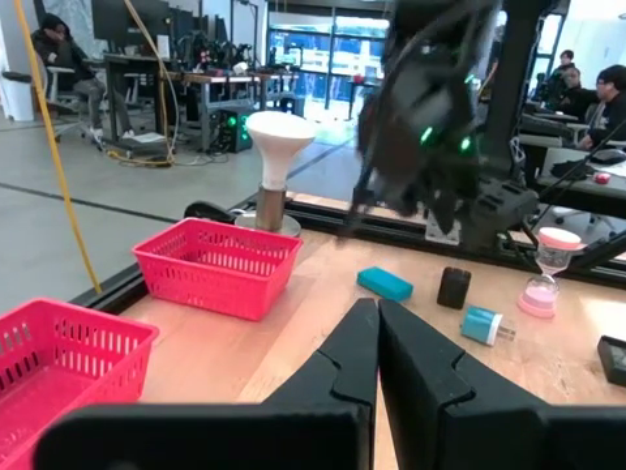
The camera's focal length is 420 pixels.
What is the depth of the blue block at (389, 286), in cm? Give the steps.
Physical size ≈ 6.5 cm
Opposite edges: (360, 272), (408, 296)
Size in the image = √((408 - 360)² + (296 - 272)²) = 54 px
Distance = focal length × physical size / size in the image = 420 × 6.5 / 54 = 50.6 cm
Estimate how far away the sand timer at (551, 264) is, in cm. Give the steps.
Physical size ≈ 10.2 cm
Opposite edges: (535, 314), (563, 230)
Size in the image = √((563 - 535)² + (314 - 230)²) = 89 px
Distance = focal length × physical size / size in the image = 420 × 10.2 / 89 = 48.1 cm
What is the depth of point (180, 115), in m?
4.285
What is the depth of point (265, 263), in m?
0.502
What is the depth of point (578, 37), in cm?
366.1
